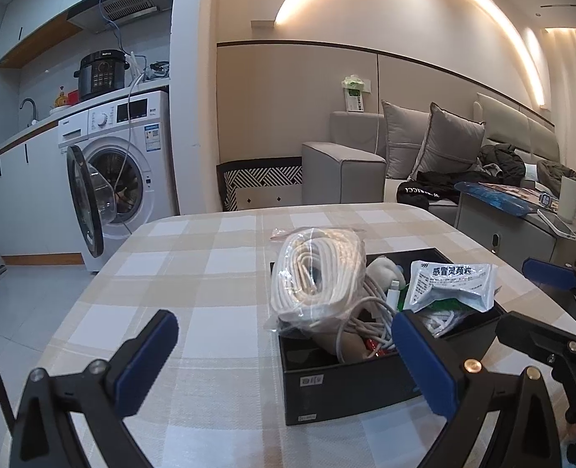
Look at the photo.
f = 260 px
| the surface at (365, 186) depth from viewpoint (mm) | 870 |
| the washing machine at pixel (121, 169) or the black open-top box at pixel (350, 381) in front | black open-top box |
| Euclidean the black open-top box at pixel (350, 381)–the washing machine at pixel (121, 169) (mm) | 1147 |
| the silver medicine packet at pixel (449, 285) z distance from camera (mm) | 156 |
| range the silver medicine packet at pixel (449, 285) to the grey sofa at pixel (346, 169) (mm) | 737 |
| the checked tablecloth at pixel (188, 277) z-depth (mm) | 331 |
